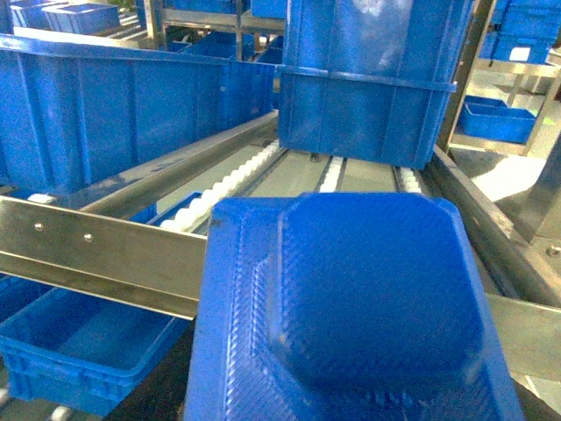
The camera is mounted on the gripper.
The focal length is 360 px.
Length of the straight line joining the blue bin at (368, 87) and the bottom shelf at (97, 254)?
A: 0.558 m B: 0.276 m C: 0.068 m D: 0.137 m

A

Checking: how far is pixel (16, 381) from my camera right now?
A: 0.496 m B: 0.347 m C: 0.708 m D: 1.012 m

C

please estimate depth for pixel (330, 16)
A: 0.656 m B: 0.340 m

A

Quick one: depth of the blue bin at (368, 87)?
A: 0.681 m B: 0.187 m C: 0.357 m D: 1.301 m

A

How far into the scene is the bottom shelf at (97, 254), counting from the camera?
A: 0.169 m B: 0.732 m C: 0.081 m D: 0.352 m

D

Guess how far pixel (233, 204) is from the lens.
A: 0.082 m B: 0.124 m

A

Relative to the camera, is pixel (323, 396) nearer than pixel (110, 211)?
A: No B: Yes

B

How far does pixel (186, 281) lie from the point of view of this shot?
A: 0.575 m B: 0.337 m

B

